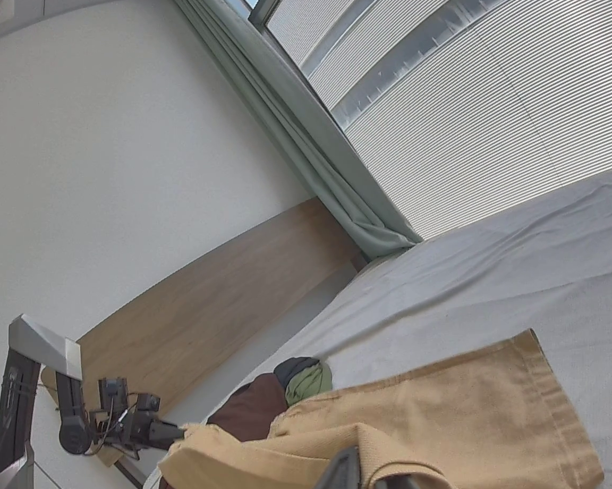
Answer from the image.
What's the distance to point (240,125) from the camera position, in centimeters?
That's 152.5 cm.
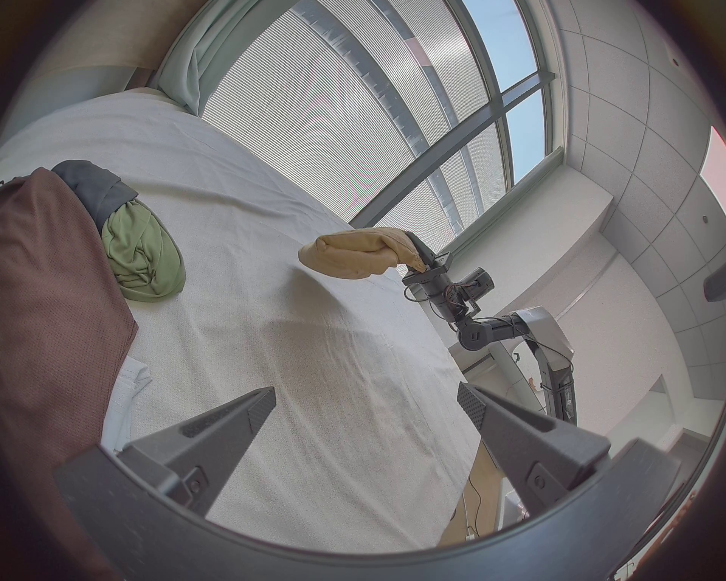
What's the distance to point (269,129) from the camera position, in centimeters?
That's 78.6 cm.
